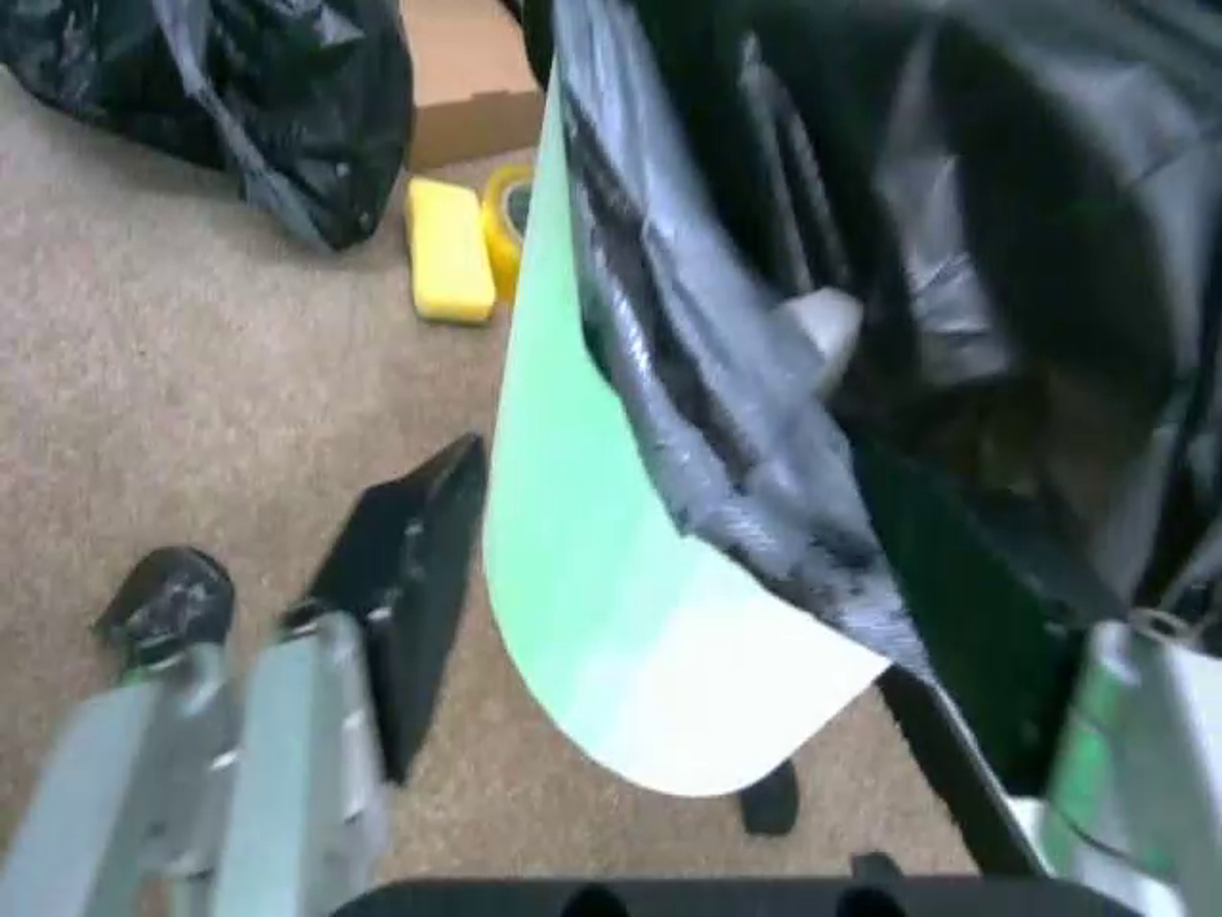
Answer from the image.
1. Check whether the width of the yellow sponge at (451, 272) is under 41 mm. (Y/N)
N
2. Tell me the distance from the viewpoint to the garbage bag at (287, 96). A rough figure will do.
460 mm
